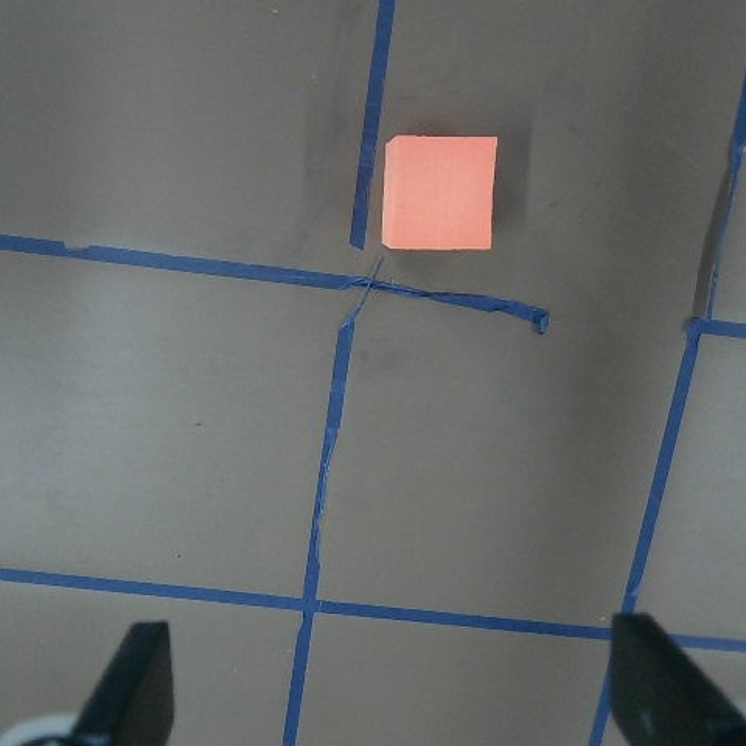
the orange block at x=439, y=177 distance along gripper axis = 10.6 inches.
the orange block at x=439, y=177 left/right of gripper = Right.
